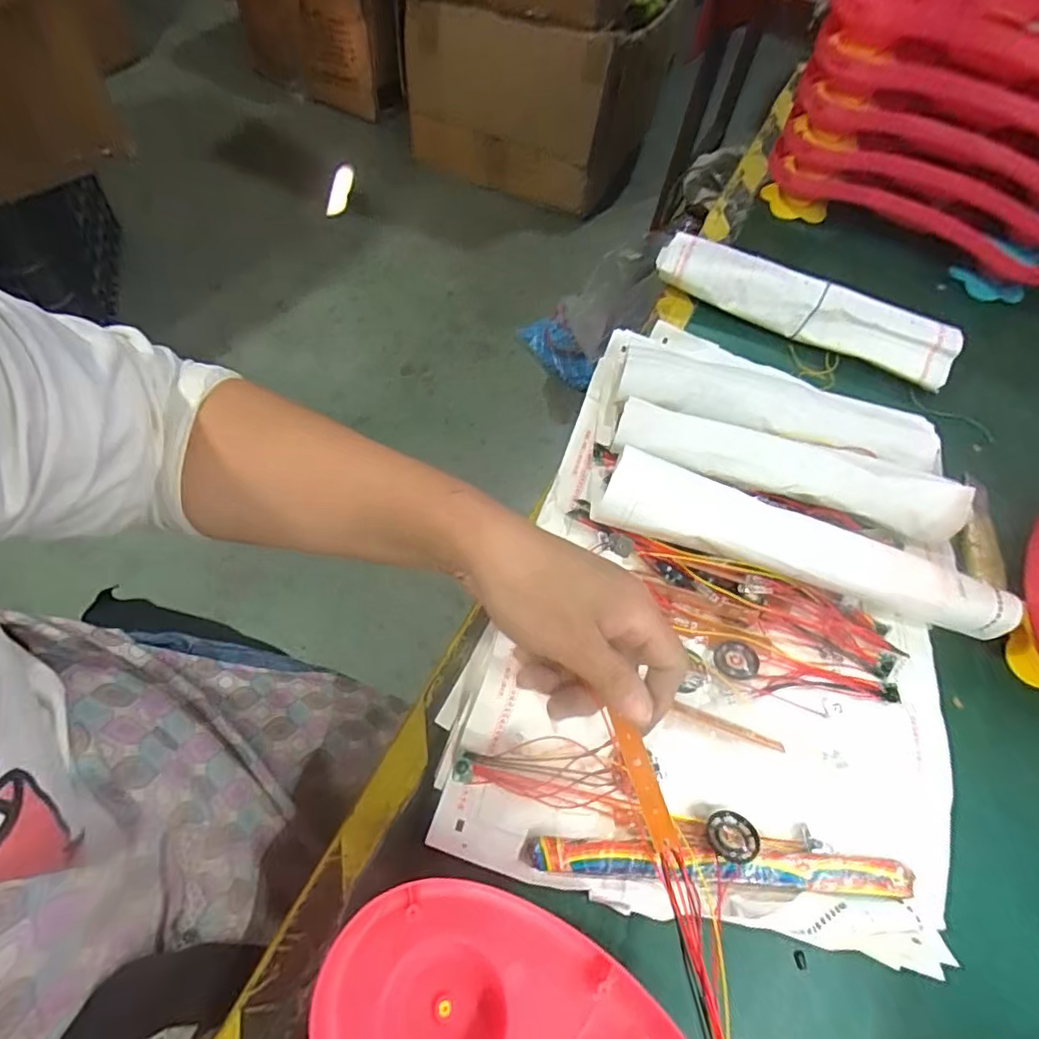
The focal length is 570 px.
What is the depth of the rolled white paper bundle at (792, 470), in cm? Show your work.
Opposite edges: (617, 425), (969, 520)
Physical span ≈ 27.9 cm
Span in pixels = sqrt((969 - 617)^2 + (520 - 425)^2) = 365 px
Depth = focal length * physical span / span in pixels = 570 * 27.9 / 365 = 43.6 cm
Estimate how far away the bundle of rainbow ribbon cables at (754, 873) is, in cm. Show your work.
Opposite edges: (526, 851), (913, 880)
Physical span ≈ 21.4 cm
Span in pixels = sqrt((913 - 526)^2 + (880 - 851)^2) = 388 px
Depth = focal length * physical span / span in pixels = 570 * 21.4 / 388 = 31.4 cm
